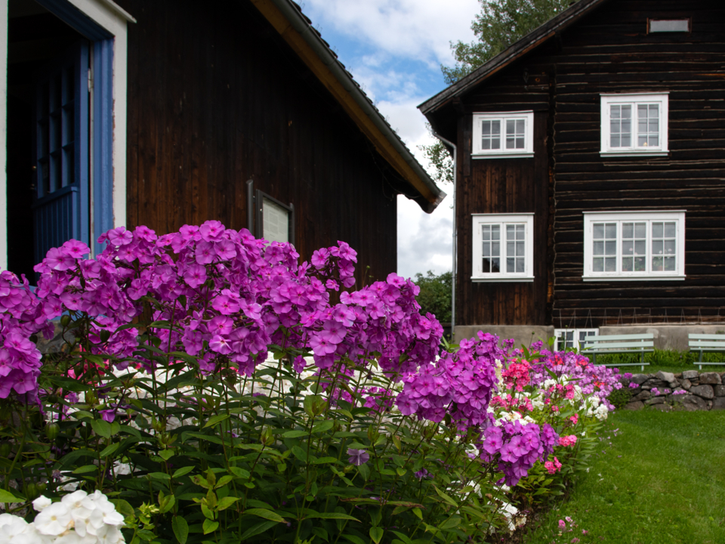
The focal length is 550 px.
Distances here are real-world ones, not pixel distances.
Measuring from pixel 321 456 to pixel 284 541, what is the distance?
1.14 ft

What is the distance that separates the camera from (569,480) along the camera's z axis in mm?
3971

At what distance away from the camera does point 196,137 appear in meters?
4.58

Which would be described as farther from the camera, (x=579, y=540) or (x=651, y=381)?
(x=651, y=381)

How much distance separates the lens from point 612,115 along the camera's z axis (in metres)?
11.6

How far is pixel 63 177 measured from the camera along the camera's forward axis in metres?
3.87

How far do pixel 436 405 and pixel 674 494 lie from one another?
3566 mm

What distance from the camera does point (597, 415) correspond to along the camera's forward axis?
4.74 m

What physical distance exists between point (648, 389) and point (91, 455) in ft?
30.9

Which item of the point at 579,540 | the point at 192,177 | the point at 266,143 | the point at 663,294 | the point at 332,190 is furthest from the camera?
the point at 663,294

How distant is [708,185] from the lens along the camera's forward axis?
11.3m

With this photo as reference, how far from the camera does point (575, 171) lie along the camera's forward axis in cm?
1167

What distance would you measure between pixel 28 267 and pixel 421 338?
528 cm

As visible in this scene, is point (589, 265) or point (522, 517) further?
point (589, 265)

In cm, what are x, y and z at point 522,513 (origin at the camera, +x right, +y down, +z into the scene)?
(102, 152, 345)

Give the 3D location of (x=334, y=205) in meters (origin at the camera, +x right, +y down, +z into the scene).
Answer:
(-0.37, -0.89, 7.53)

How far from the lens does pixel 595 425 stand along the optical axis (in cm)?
412

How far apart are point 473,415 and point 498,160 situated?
10.9 m

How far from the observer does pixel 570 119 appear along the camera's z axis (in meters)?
11.6

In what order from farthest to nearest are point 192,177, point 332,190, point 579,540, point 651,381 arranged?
point 651,381, point 332,190, point 192,177, point 579,540

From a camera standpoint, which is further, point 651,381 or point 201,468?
point 651,381

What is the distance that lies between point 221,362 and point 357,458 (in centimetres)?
48

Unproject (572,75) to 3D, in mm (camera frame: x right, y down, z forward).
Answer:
(4541, -4222, 11705)
